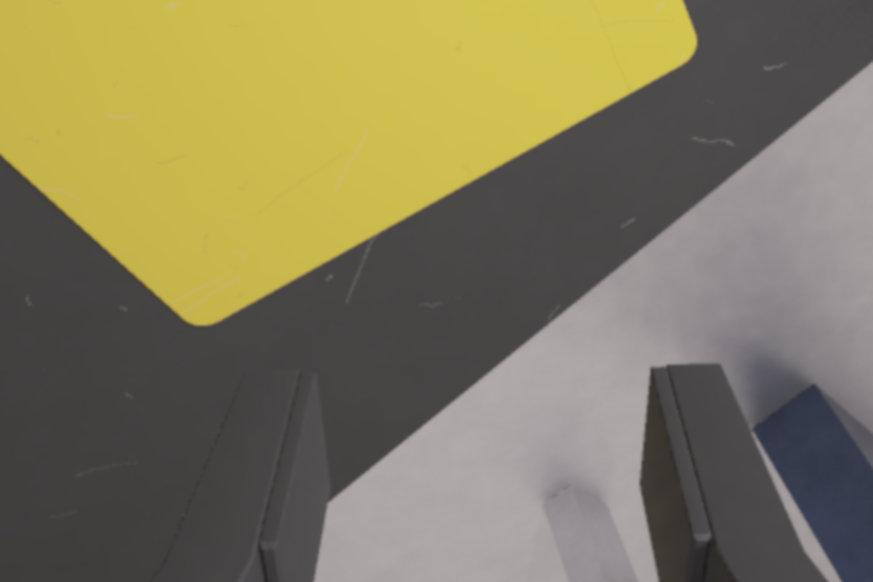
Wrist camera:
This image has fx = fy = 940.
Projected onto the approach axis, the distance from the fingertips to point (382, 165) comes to eleven inches.
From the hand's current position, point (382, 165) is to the left.
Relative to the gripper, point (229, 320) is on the left.
